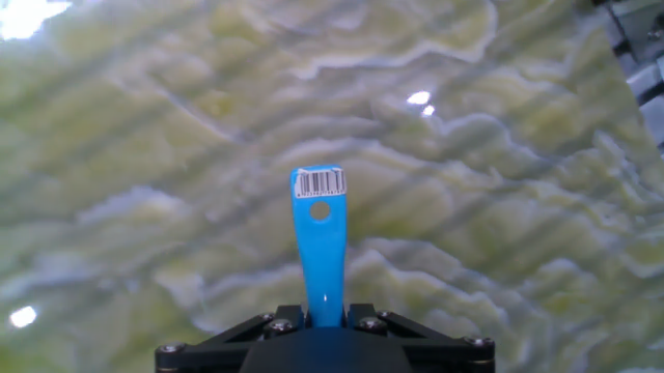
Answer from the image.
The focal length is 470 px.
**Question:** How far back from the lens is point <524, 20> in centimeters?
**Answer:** 31.7 centimeters

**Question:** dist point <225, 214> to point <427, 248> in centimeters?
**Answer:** 13.4 centimeters

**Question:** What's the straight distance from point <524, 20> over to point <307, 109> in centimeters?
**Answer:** 15.9 centimeters

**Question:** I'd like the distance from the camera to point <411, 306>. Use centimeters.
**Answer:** 31.4 centimeters

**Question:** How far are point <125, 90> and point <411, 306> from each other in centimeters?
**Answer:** 22.5 centimeters

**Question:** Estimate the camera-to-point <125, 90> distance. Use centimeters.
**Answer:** 27.7 centimeters

